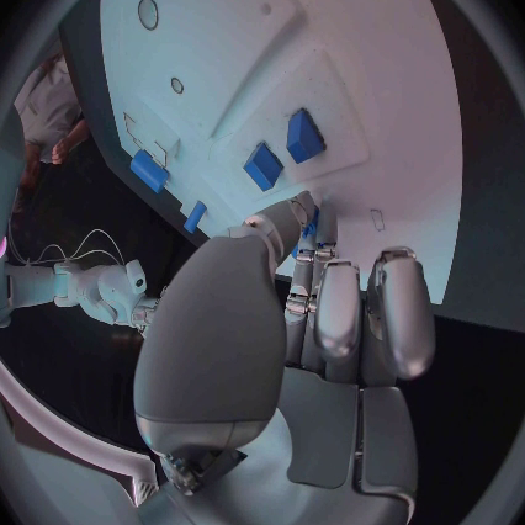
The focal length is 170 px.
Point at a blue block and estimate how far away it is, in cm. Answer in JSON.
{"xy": [303, 139], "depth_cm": 7.2}
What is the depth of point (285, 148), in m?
0.098
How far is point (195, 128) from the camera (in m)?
0.117
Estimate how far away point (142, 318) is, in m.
0.278
